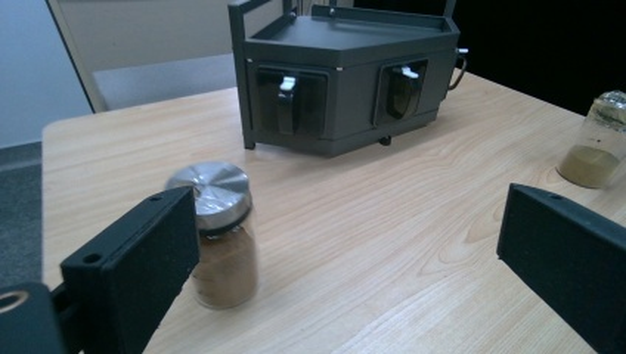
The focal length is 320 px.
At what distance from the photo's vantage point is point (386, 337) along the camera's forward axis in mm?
234

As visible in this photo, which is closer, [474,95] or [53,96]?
[474,95]

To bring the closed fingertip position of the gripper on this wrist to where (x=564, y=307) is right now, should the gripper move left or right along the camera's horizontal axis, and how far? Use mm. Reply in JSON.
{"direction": "right", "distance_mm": 50}

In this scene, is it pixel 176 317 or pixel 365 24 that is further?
pixel 365 24

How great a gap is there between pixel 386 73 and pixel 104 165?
35.3 cm

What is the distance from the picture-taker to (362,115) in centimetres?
39.8

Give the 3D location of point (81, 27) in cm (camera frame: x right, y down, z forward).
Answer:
(-90.3, -58.8, 124.2)

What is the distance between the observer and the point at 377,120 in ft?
1.362

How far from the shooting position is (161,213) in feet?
0.251

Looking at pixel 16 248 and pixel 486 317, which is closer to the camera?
pixel 486 317

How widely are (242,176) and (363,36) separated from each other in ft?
1.088

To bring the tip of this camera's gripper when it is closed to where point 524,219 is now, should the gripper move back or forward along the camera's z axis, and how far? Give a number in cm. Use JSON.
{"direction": "back", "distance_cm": 2.7}

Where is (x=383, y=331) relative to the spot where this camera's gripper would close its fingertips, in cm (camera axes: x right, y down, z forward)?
(4.2, 10.7, 12.3)

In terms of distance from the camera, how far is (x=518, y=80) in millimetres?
948

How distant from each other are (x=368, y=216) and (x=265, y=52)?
0.207 metres

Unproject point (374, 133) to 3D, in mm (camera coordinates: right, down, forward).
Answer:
(82, -60, 433)

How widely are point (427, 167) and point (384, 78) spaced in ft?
0.421

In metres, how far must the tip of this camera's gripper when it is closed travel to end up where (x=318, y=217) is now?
0.221

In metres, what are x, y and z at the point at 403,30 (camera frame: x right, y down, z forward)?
(0.138, -0.225, 0.486)

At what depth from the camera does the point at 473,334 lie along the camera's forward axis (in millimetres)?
239

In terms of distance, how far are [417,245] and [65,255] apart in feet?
1.035

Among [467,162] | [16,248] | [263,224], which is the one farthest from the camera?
[16,248]

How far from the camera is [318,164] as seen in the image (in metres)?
0.409

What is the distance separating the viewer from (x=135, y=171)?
0.376 m

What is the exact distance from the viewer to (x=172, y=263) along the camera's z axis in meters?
0.078

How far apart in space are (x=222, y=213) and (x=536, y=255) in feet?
0.530

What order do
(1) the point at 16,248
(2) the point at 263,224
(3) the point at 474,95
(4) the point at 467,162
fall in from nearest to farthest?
(2) the point at 263,224 → (4) the point at 467,162 → (3) the point at 474,95 → (1) the point at 16,248
